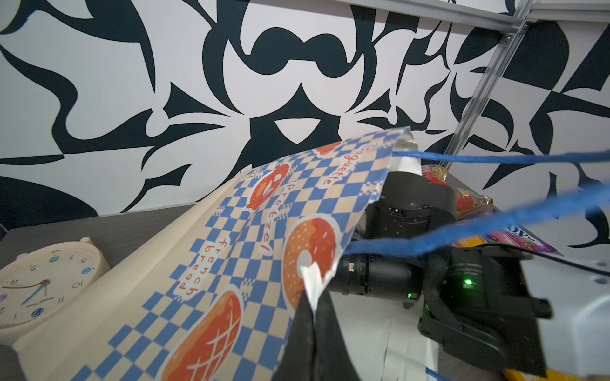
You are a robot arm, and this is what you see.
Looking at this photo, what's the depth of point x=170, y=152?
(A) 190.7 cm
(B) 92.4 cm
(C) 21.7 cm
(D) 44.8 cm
D
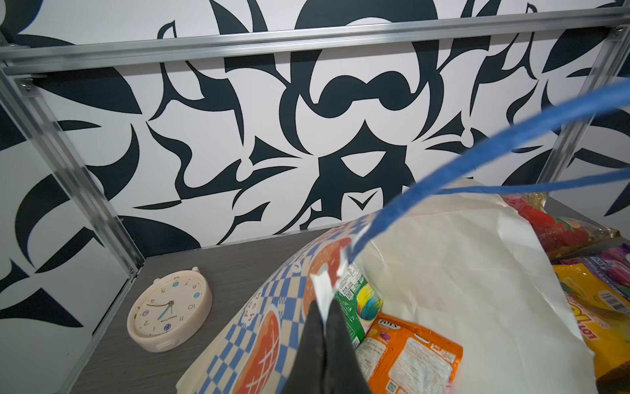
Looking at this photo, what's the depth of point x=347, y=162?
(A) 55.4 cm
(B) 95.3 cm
A
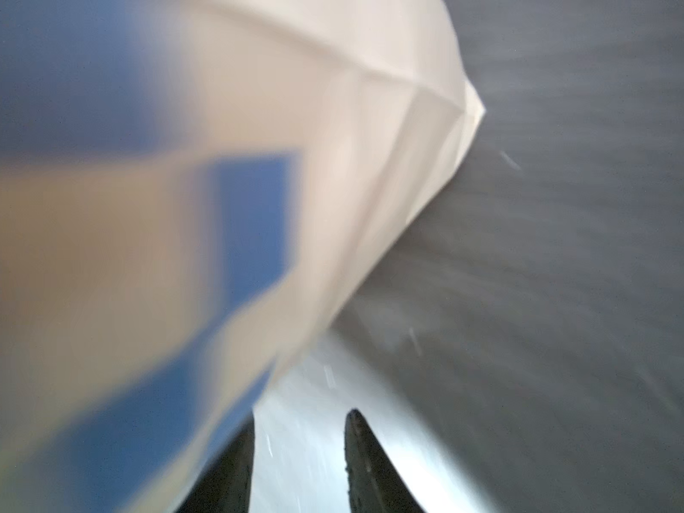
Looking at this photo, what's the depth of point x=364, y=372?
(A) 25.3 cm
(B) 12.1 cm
B
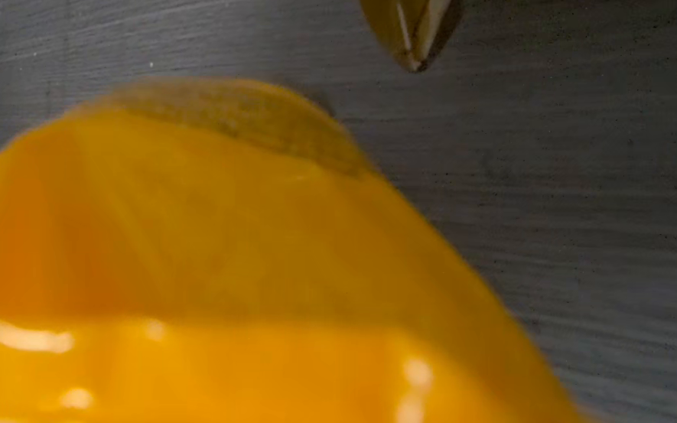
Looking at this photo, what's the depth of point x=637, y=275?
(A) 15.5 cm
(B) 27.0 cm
A
